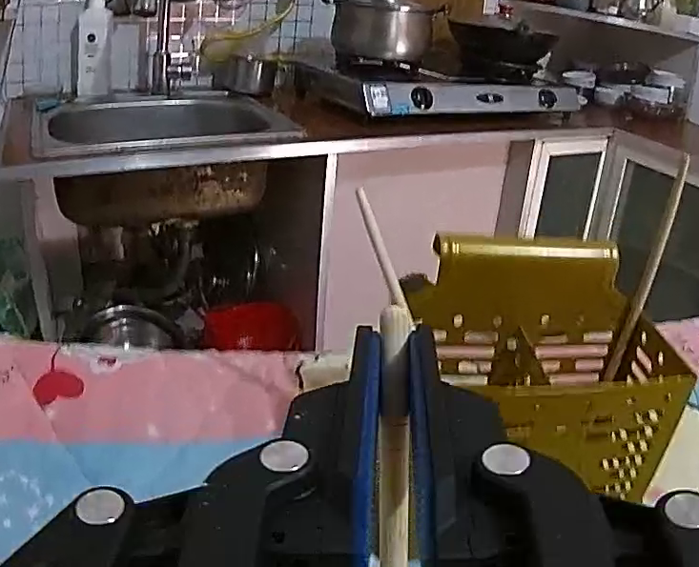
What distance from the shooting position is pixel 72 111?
113.2 cm

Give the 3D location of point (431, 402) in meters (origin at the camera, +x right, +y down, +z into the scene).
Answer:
(0.013, 0.020, 0.096)

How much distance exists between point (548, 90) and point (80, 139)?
3.763 feet

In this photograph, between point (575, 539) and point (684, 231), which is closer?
point (575, 539)

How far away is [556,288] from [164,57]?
4.170ft

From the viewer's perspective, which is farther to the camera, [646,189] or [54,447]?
[646,189]

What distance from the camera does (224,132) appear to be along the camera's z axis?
1092mm

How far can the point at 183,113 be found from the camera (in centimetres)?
118.5

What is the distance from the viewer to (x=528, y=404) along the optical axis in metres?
0.254

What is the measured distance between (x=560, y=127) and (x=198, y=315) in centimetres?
104.0

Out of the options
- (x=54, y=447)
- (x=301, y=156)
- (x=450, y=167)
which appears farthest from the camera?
(x=450, y=167)

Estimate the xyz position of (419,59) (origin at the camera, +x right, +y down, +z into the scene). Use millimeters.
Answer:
(160, -522, 1304)

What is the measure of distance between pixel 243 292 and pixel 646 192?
3.697 ft

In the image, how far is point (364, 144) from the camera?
1.110 meters

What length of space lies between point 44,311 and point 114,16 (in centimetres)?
71.9

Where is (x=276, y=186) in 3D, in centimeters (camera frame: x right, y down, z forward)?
(-16.4, -21.4, 129.4)

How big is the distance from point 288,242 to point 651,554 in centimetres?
127.2

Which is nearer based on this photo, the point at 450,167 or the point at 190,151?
the point at 190,151

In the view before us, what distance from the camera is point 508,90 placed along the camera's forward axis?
1368 mm

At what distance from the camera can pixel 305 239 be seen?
126.2cm

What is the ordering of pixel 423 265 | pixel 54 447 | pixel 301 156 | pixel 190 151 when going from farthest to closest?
1. pixel 423 265
2. pixel 301 156
3. pixel 190 151
4. pixel 54 447

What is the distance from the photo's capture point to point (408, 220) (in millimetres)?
1356

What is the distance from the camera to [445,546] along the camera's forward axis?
6.9cm
